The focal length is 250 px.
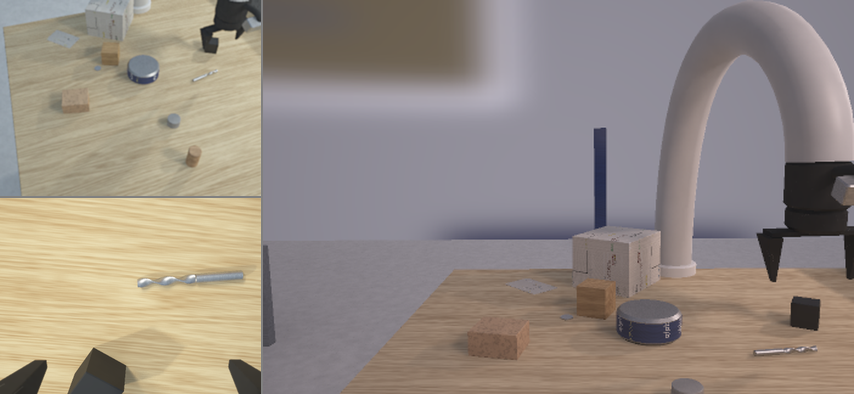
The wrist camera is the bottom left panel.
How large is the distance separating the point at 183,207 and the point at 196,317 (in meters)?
0.088

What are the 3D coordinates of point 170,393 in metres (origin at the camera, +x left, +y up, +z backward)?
(-0.038, -0.093, -0.241)

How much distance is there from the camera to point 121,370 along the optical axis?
220mm

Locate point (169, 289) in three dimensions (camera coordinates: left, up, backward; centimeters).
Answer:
(-3.1, 0.5, -20.2)

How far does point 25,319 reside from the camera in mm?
216

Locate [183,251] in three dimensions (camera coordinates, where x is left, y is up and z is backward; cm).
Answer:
(-4.0, 3.4, -19.0)

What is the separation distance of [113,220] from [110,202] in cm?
1.2

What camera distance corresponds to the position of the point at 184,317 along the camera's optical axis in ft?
0.690

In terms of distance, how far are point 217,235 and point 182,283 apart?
44 mm

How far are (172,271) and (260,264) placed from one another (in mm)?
68

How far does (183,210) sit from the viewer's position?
180 mm

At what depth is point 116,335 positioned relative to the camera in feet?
0.718

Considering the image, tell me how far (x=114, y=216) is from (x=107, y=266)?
0.037 m

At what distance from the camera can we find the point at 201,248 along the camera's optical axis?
189 mm

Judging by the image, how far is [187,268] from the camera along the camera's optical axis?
195 millimetres

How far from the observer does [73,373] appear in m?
0.235

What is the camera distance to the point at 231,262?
7.55 inches
